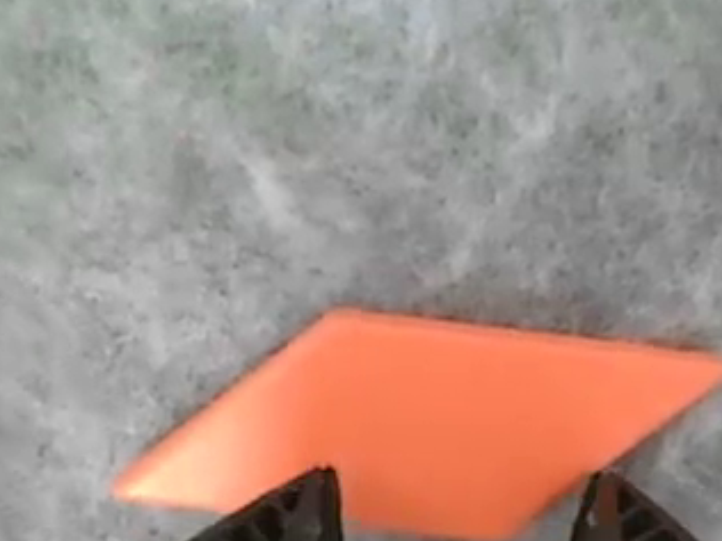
(1) How far apart, point to point, are the point at 446,265 and the point at 197,229, in m?
Solution: 0.031 m
(2) depth from camera for the carpet seen at 695,23
[m]
Solution: 0.126 m
(3) What is the distance between the camera and the orange parallelogram seen at 432,418, in m?
Solution: 0.124 m
